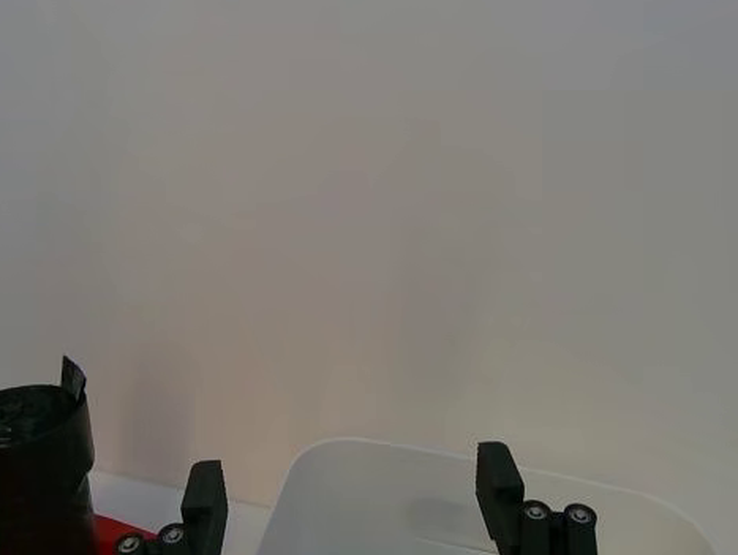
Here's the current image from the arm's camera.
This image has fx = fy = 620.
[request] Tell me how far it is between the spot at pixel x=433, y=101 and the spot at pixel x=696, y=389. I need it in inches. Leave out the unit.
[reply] 7.9
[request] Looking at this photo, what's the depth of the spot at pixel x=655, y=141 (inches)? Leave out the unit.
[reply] 10.8
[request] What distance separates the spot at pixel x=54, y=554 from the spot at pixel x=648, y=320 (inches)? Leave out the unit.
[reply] 11.5
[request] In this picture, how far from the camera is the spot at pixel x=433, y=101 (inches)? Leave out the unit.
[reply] 11.1
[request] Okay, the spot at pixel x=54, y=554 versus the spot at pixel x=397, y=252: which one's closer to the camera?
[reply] spot at pixel x=54, y=554
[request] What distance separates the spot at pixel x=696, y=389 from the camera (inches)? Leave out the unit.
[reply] 12.9
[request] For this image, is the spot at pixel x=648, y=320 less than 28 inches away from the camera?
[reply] yes
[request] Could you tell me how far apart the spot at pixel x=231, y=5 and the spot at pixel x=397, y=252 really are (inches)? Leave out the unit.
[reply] 5.5
